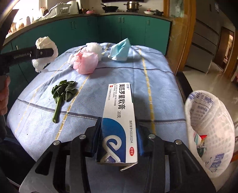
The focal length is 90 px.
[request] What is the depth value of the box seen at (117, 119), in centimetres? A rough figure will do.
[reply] 10 cm
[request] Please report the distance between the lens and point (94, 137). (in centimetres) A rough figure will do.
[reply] 8 cm
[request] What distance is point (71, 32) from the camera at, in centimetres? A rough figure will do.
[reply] 75 cm
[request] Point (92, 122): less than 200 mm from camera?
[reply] Yes
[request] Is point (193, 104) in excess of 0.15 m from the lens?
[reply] Yes
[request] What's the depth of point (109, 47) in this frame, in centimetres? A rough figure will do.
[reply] 39 cm
